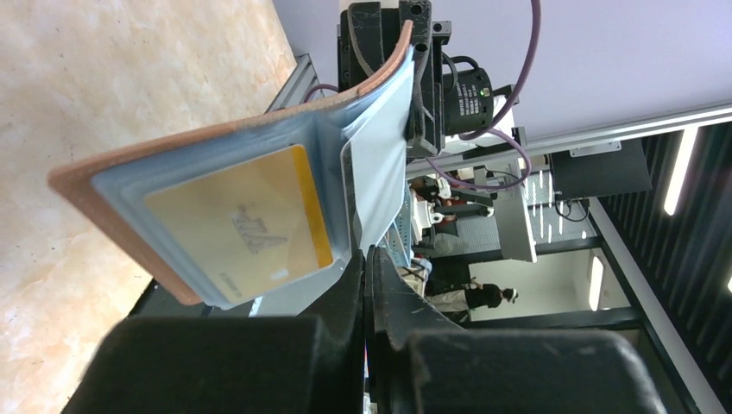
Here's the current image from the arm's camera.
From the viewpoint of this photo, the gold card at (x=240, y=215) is 13.4 cm away.
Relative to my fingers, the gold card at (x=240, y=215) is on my left.
